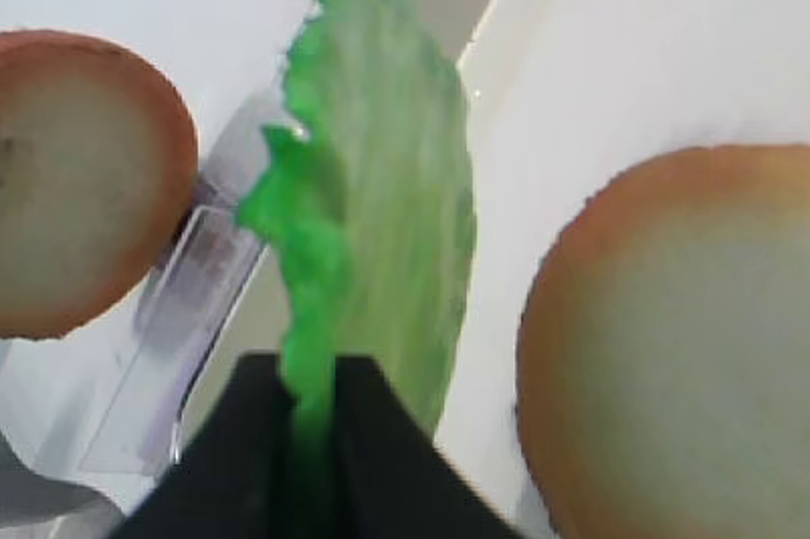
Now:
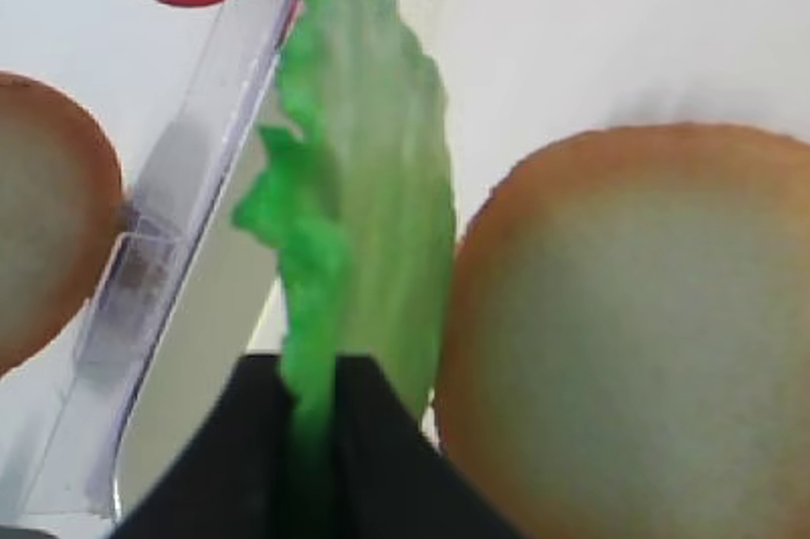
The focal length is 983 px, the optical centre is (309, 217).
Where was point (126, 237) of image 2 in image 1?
[203, 210]
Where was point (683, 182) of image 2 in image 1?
[794, 207]
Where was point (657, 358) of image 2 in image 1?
[751, 380]
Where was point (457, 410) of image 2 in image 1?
[542, 416]
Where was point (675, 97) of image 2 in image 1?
[784, 119]
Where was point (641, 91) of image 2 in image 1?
[748, 110]
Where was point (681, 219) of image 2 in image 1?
[789, 244]
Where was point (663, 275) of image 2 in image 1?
[764, 299]
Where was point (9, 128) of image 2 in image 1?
[97, 92]
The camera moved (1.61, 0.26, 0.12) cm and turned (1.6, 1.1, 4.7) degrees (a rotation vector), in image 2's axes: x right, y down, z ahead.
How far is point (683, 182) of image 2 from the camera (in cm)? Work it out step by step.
Same point in image 1: (794, 207)
Lens distortion: small
Corrected for the turn = (794, 207) rotated by (-1.6, -1.1, -4.7) degrees = (769, 196)
Parallax in x = 769 - 683 = 86 px
Pixels from centre = 769 - 309 = 460 px
Depth = (focal length × move right - pixels from centre × move ahead) / parallax = (983 × 1.61 - 460 × 0.12) / 86 = (1582.63 - 55.2) / 86 = 1527.43 / 86 = 17.8 cm
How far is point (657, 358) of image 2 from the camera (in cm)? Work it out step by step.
Same point in image 1: (751, 380)
Lens distortion: small
Corrected for the turn = (751, 380) rotated by (-1.6, -1.1, -4.7) degrees = (743, 371)
Parallax in x = 743 - 657 = 86 px
Pixels from centre = 743 - 309 = 434 px
Depth = (focal length × move right - pixels from centre × move ahead) / parallax = (983 × 1.61 - 434 × 0.12) / 86 = (1582.63 - 52.08) / 86 = 1530.55 / 86 = 17.8 cm
